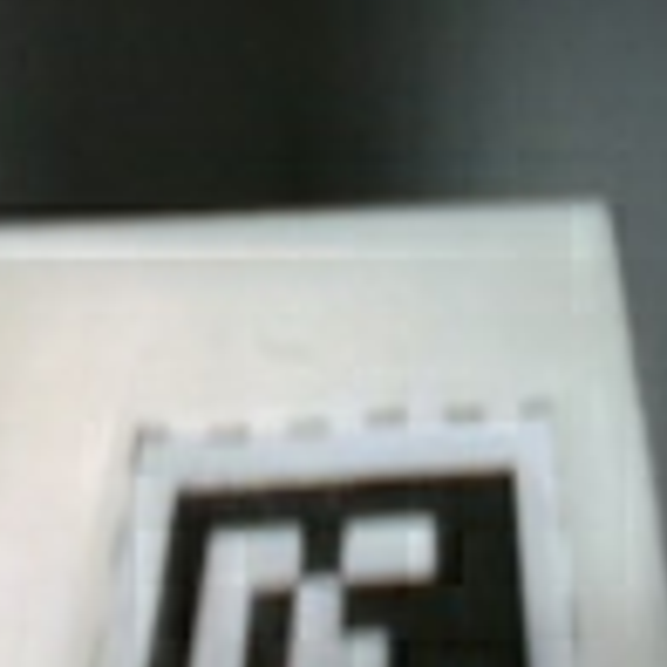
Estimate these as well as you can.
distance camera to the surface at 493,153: 0.13 m
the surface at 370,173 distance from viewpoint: 0.14 m
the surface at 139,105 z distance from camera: 0.14 m
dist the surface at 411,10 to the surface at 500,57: 0.01 m
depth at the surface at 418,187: 0.14 m
